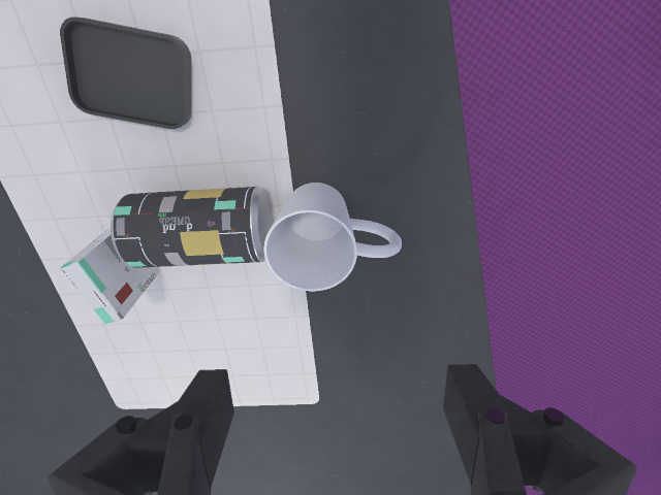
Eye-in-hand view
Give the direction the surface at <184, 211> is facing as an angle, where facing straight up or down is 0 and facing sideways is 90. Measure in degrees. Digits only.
49
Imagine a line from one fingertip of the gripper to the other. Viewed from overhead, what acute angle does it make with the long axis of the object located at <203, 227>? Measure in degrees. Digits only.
2
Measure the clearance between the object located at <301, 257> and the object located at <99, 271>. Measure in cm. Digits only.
14
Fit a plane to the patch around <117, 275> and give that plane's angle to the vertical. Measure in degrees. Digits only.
0
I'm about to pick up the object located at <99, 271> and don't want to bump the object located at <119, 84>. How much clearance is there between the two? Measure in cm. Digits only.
10
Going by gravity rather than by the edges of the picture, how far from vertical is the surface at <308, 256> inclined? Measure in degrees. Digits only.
5
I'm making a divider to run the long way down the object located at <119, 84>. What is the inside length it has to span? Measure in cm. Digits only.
9
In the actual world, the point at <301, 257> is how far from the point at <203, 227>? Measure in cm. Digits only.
9
